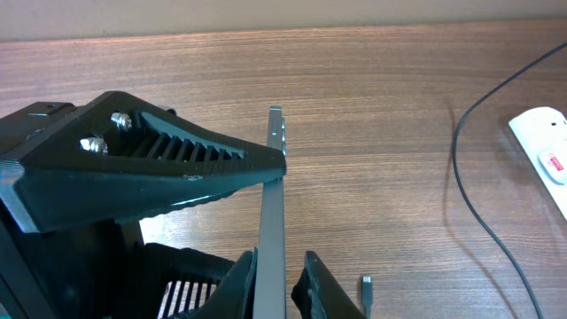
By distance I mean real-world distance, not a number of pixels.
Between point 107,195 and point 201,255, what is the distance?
3.48 inches

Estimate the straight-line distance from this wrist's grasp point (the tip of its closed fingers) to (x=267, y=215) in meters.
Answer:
0.02

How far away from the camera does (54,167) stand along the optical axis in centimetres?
7.6

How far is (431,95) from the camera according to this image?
1.425 ft

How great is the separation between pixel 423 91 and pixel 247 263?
44.3cm

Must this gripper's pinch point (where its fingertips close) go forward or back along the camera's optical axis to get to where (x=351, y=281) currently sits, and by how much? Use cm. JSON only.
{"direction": "forward", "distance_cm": 24.0}

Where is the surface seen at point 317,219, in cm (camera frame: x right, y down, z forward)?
(4.6, 7.6, 36.2)

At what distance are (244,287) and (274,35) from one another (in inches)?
18.72

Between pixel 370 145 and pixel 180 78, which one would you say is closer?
pixel 370 145

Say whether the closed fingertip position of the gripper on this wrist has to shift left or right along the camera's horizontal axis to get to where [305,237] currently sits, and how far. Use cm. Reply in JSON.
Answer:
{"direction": "right", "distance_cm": 3.0}

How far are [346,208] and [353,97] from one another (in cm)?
17.2

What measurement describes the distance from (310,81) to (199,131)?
1.153ft

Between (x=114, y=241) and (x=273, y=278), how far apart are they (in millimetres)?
100

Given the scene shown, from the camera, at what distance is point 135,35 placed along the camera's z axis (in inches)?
19.12

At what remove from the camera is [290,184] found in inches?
14.94

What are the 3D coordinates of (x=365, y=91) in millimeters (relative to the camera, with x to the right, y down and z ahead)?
(129, -102, 437)

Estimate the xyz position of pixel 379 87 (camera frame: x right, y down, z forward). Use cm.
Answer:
(15.2, -10.9, 44.0)

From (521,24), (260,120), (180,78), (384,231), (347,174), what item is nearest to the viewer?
(384,231)

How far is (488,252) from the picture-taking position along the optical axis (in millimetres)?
346

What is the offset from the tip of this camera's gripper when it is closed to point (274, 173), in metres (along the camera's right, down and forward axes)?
(-0.002, -0.029, 0.015)

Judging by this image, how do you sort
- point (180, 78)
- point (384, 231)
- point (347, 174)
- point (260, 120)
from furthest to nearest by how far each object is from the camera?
point (180, 78) → point (260, 120) → point (347, 174) → point (384, 231)

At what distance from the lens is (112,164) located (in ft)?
0.28

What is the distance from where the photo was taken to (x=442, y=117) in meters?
0.42

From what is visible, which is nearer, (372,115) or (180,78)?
(372,115)

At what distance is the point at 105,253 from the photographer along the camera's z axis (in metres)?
0.13

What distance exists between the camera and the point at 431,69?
0.45m
